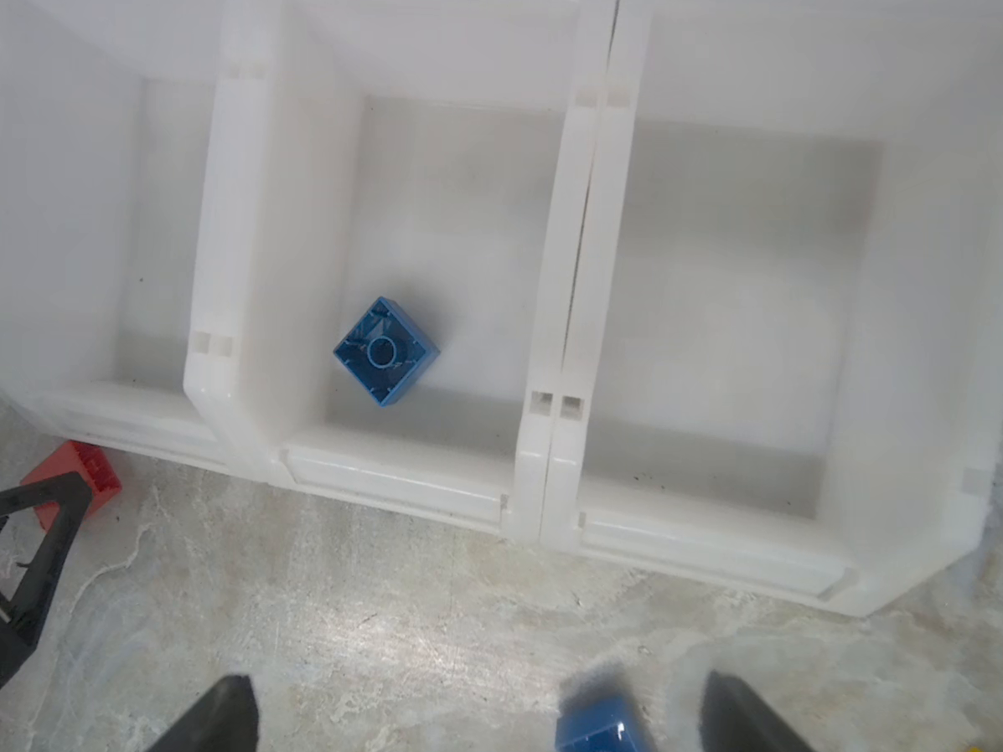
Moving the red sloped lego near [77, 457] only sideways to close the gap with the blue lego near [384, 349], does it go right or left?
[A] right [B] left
[A]
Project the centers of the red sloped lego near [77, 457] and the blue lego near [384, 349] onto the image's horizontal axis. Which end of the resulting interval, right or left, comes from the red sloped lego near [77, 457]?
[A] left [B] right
[A]
